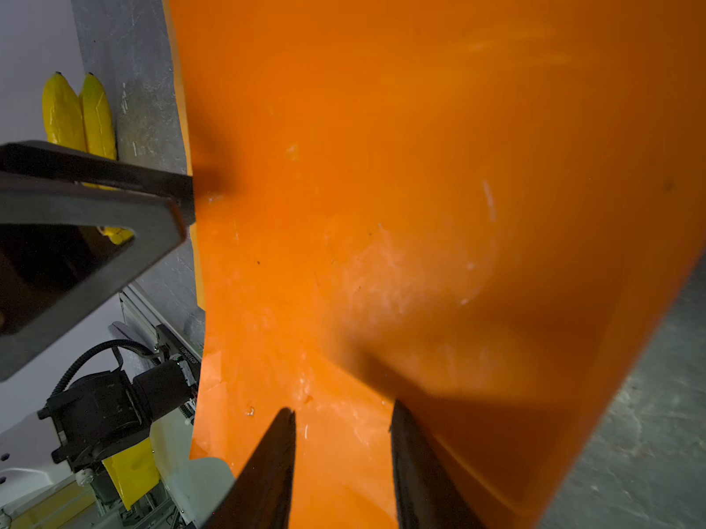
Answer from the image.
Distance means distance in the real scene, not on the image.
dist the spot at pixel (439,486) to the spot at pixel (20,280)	143 mm.
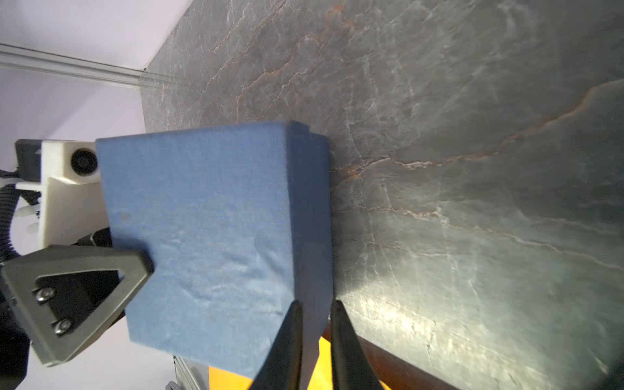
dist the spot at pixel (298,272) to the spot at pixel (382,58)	123 mm.
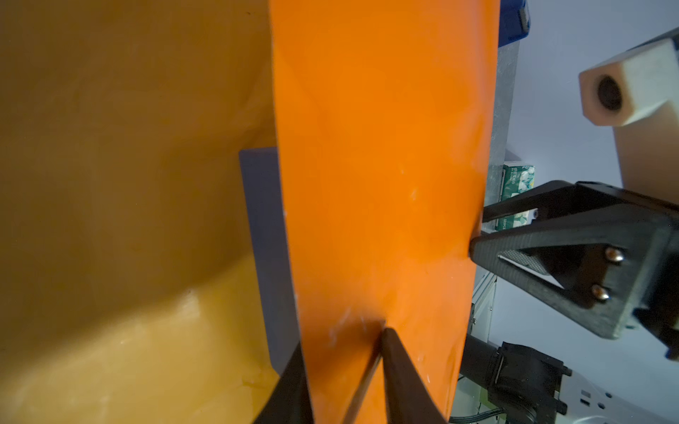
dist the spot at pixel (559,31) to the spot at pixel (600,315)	570 mm.
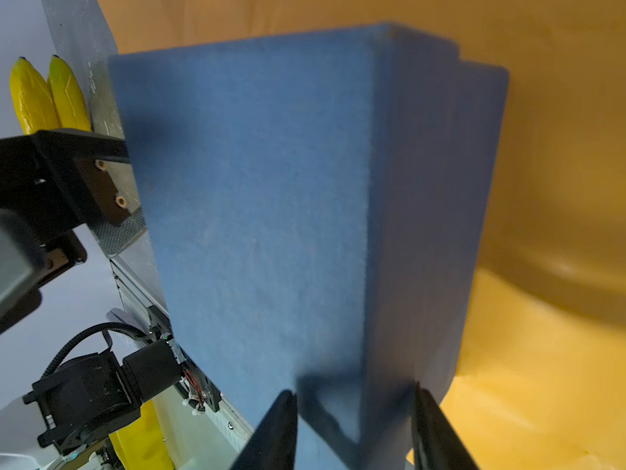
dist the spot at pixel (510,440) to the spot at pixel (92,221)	234 mm.
